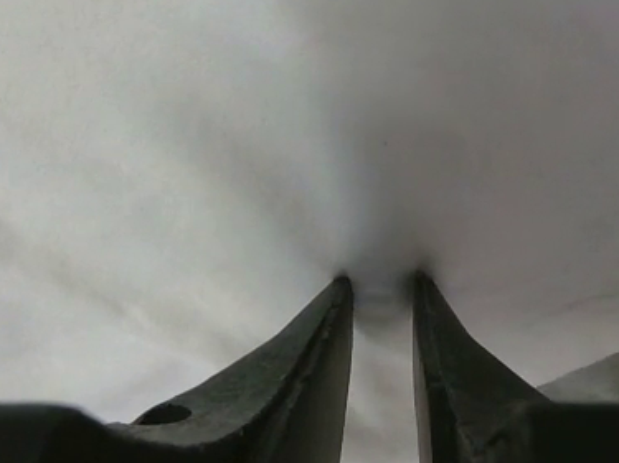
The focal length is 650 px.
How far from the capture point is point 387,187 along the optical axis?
0.131m

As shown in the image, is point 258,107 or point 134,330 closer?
point 258,107

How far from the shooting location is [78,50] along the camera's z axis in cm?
11.3

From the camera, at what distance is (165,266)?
150 mm

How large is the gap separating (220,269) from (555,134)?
78mm

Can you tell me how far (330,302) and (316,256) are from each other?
0.022 meters

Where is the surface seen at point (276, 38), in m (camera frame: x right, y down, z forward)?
(-0.005, -0.032, 0.108)

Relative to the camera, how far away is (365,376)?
7.14 inches

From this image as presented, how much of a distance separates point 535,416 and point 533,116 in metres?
0.095

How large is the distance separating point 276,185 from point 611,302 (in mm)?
91

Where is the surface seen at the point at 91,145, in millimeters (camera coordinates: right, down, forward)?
(-40, -16, 128)

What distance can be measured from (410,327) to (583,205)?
0.055m

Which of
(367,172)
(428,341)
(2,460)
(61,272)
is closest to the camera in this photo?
(2,460)

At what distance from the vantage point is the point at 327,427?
0.099m

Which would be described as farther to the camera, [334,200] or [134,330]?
[134,330]

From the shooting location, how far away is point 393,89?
0.114 m

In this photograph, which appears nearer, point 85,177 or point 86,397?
point 85,177

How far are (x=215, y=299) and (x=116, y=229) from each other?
0.028 metres

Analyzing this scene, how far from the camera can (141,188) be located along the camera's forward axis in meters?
0.135

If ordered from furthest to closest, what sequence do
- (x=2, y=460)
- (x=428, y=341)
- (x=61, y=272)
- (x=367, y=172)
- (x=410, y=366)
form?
(x=410, y=366) > (x=61, y=272) > (x=367, y=172) > (x=428, y=341) > (x=2, y=460)

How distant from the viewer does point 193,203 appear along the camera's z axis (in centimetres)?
13.7

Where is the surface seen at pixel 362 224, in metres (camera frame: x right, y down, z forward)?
(0.011, -0.001, 0.139)

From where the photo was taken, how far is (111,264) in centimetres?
14.9
